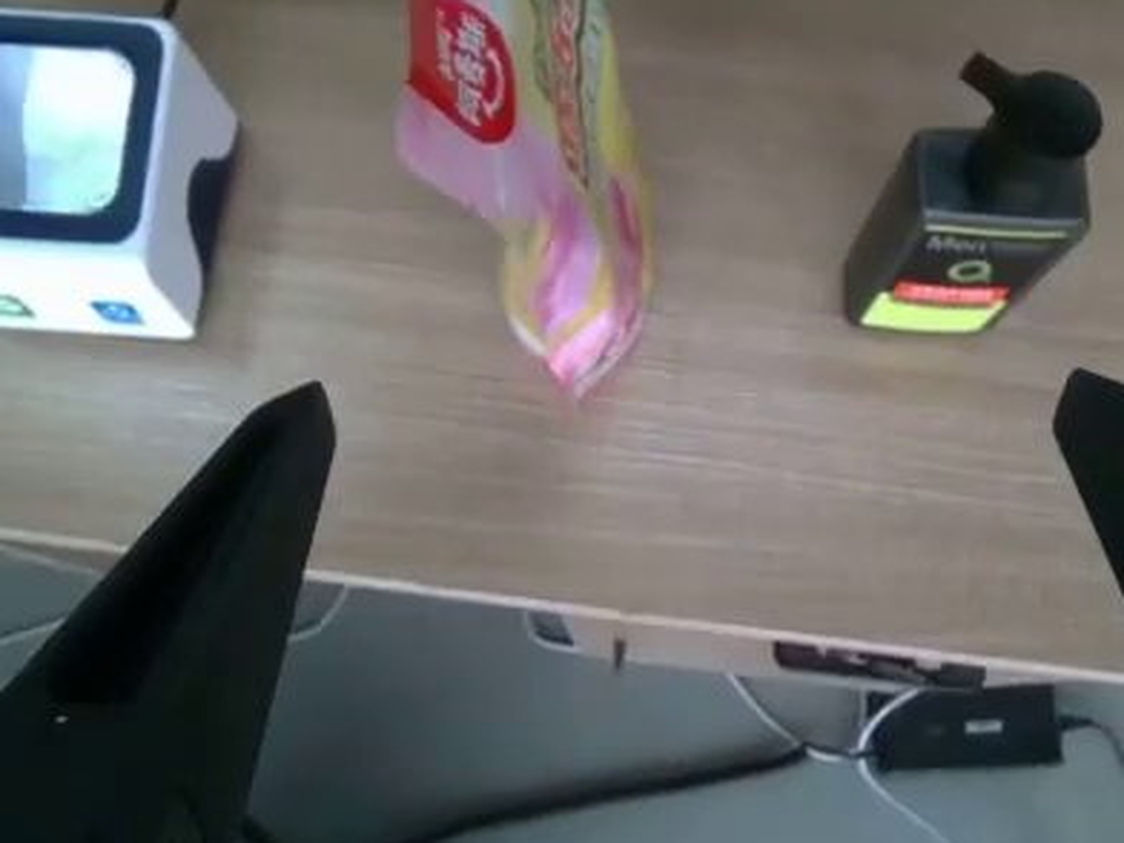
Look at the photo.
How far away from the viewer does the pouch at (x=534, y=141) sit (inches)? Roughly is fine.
I'd estimate 9 in.
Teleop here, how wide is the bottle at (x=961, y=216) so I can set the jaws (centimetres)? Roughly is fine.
I'd estimate 7 cm.
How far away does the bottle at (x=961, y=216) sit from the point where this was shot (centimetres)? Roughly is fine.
Looks like 31 cm.
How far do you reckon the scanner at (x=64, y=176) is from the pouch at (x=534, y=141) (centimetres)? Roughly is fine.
roughly 22 cm
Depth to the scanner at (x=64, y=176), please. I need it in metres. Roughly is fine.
It's about 0.35 m away.
